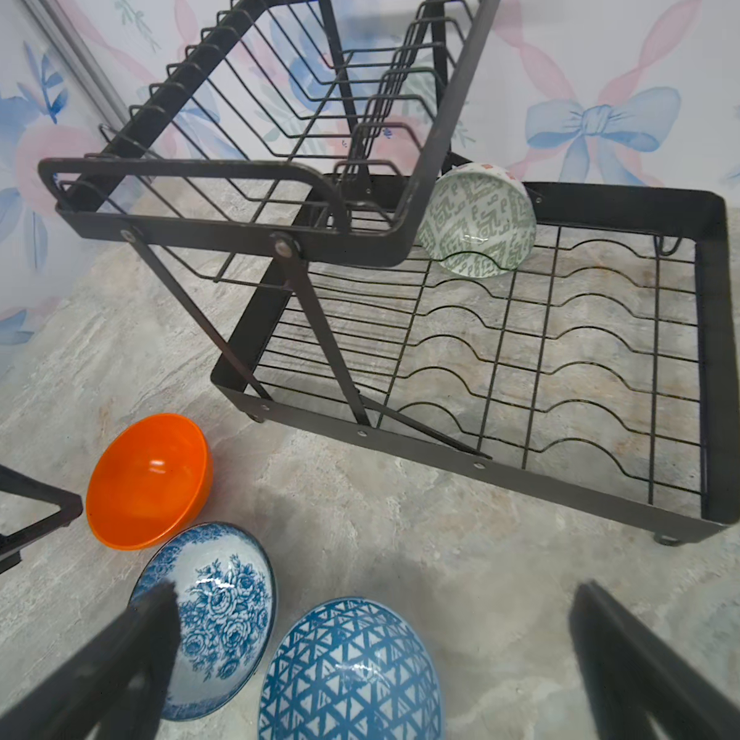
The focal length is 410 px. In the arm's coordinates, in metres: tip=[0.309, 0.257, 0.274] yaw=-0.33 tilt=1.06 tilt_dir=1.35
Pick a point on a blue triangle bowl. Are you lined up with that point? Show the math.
Blue triangle bowl: pixel (349, 673)
Going straight down, the gripper lands at: (439, 645)
Gap right in the picture ≈ -0.065 m
Gap up in the picture ≈ -0.015 m
Picture right, in the arm's axes = (cos(yaw), sin(yaw)) = (cos(-0.33), sin(-0.33)) = (0.946, -0.324)
Picture up, in the arm's axes = (-sin(yaw), cos(yaw)) = (0.324, 0.946)
Move = gap right × picture right + gap up × picture up = -0.065 × (0.946, -0.324) + (-0.015) × (0.324, 0.946) = (-0.066, 0.007) m
New position = tip + move = (0.309, 0.257) + (-0.066, 0.007) = (0.243, 0.264) m
Length of the move = √((-0.066)² + 0.007²) = 0.066 m
Lined up (within 0.02 m)? 0.066 ≥ 0.02, so no
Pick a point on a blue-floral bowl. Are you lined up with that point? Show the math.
Blue-floral bowl: pixel (211, 615)
Going straight down, the gripper lands at: (439, 645)
Gap right in the picture ≈ -0.182 m
Gap up in the picture ≈ 0.022 m
Picture right, in the arm's axes = (cos(yaw), sin(yaw)) = (cos(-0.33), sin(-0.33)) = (0.946, -0.324)
Picture up, in the arm's axes = (-sin(yaw), cos(yaw)) = (0.324, 0.946)
Move = gap right × picture right + gap up × picture up = -0.182 × (0.946, -0.324) + 0.022 × (0.324, 0.946) = (-0.165, 0.080) m
New position = tip + move = (0.309, 0.257) + (-0.165, 0.080) = (0.144, 0.337) m
Length of the move = √((-0.165)² + 0.080²) = 0.183 m
Lined up (within 0.02 m)? 0.183 ≥ 0.02, so no
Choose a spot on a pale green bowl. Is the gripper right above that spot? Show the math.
Pale green bowl: pixel (478, 224)
Going straight down, the gripper lands at: (439, 645)
Gap right in the picture ≈ 0.076 m
Gap up in the picture ≈ 0.342 m
Picture right, in the arm's axes = (cos(yaw), sin(yaw)) = (cos(-0.33), sin(-0.33)) = (0.946, -0.324)
Picture up, in the arm's axes = (-sin(yaw), cos(yaw)) = (0.324, 0.946)
Move = gap right × picture right + gap up × picture up = 0.076 × (0.946, -0.324) + 0.342 × (0.324, 0.946) = (0.183, 0.299) m
New position = tip + move = (0.309, 0.257) + (0.183, 0.299) = (0.492, 0.556) m
Length of the move = √(0.183² + 0.299²) = 0.351 m
Lined up (within 0.02 m)? 0.351 ≥ 0.02, so no
